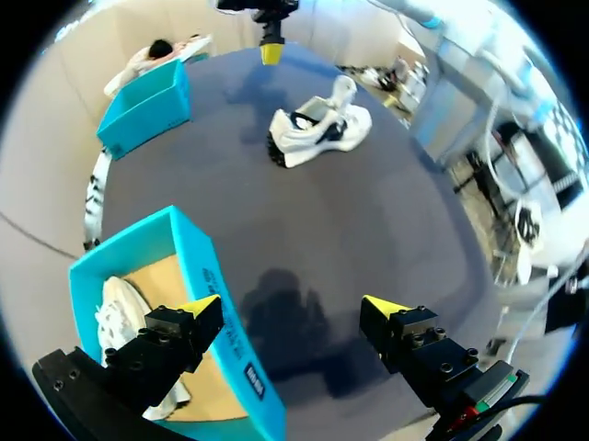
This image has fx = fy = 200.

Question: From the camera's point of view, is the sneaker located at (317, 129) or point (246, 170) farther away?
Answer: Point (246, 170)

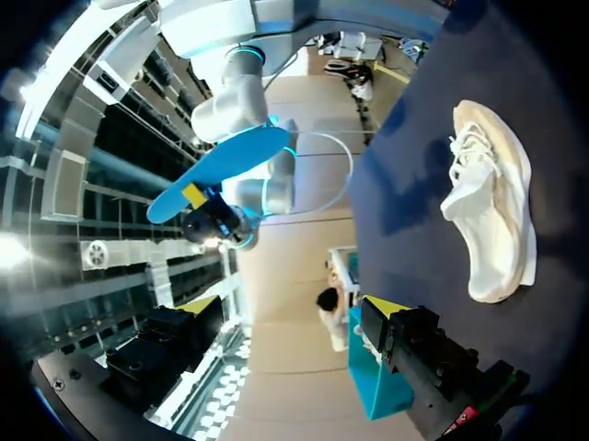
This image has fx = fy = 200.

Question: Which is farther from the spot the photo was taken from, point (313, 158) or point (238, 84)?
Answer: Point (313, 158)

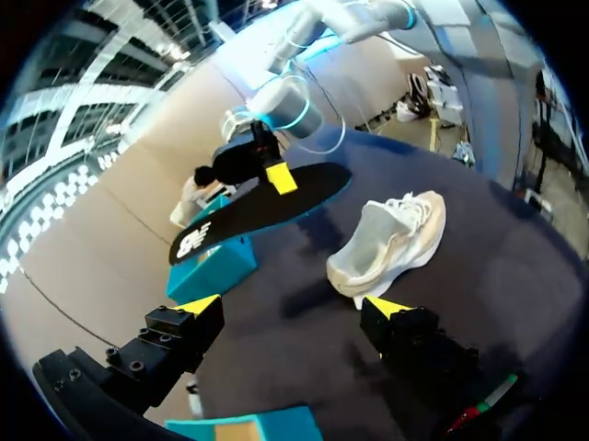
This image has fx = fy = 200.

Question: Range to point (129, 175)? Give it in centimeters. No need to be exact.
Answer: 178 cm

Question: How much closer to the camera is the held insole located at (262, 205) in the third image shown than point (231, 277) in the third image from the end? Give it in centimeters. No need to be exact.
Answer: 11 cm

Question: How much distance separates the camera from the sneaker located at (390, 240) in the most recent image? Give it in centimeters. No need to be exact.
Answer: 27 cm

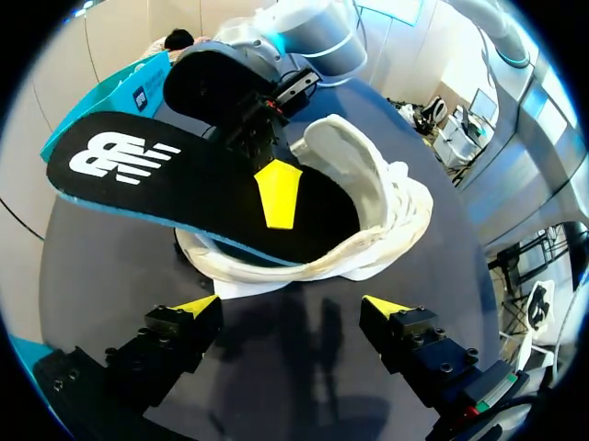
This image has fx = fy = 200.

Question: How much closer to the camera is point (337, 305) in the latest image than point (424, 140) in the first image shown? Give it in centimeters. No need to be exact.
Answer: 51 cm

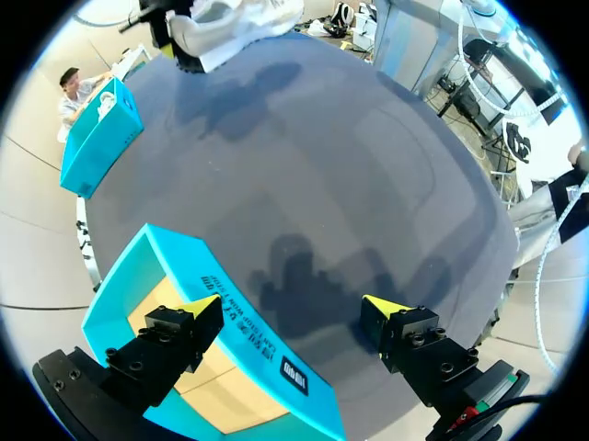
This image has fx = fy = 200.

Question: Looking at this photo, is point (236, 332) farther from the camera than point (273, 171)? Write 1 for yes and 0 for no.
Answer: 0

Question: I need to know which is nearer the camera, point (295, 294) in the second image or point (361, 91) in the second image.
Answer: Point (361, 91) in the second image

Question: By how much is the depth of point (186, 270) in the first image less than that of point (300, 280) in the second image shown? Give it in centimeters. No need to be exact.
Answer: 228 cm

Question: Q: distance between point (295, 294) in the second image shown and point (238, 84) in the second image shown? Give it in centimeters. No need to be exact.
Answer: 250 cm

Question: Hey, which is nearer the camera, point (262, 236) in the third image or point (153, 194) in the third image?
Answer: Point (262, 236) in the third image

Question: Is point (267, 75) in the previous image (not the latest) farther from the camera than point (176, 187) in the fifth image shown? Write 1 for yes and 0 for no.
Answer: 0

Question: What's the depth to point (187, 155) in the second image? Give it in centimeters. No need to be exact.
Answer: 619 cm

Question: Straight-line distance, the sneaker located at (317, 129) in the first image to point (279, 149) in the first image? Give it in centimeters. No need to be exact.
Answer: 9 cm

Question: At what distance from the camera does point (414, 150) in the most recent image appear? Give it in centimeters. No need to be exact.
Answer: 34 cm

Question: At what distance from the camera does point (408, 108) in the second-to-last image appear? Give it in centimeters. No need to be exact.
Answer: 178 cm

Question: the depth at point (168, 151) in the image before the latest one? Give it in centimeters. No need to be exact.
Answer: 8 cm

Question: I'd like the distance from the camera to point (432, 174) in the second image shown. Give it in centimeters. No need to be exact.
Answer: 35 cm

